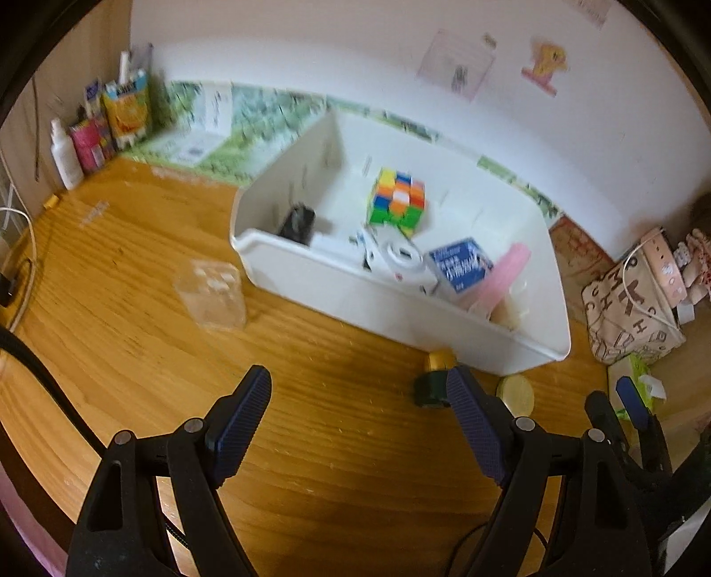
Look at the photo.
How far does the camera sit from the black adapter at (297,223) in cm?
24.4
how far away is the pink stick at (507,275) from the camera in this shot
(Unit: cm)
25.4
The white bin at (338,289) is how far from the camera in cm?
19.9
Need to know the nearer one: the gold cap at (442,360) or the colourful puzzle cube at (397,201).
gold cap
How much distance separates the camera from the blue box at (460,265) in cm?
27.4
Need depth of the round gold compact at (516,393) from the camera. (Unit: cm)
23.5
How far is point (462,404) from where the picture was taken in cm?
9.3
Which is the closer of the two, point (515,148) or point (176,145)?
point (515,148)
